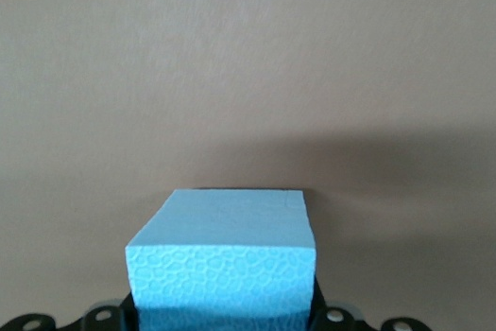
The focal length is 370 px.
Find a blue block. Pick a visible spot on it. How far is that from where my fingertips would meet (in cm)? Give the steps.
Where the fingertips would meet: pixel (234, 281), depth ≈ 16.4 cm
Blue block: pixel (221, 264), depth ≈ 11.7 cm
Ahead = object depth − fingertip depth = 11.7 − 16.4 = -4.7 cm
Right of the fingertips ≈ -0.1 cm
Down from the fingertips ≈ -2.2 cm
Total distance = √(ahead² + right² + down²) = √((-4.7)² + (-0.1)² + (-2.2)²) = 5.2 cm
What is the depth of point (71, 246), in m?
0.194
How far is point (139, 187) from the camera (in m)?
0.188
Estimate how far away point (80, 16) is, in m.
0.177
